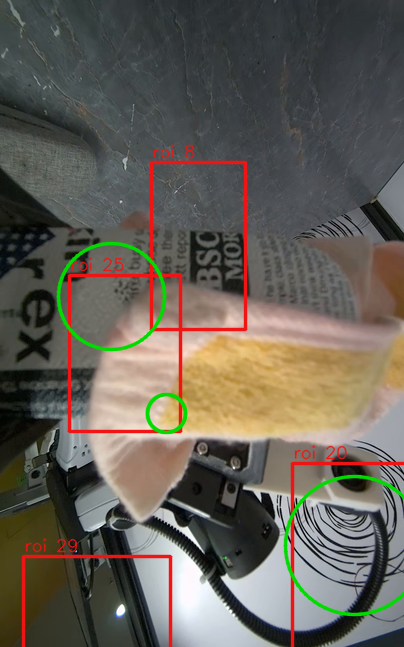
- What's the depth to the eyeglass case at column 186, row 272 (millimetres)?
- 59 millimeters
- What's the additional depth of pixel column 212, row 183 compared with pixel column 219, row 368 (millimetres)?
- 298 millimeters
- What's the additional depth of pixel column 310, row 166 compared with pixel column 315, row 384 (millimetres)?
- 348 millimeters
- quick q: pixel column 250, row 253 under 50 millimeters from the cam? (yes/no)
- No
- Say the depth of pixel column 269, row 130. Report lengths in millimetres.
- 306 millimeters
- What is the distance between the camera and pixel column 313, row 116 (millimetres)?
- 313 millimeters
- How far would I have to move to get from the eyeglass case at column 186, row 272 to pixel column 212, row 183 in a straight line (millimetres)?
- 356 millimeters
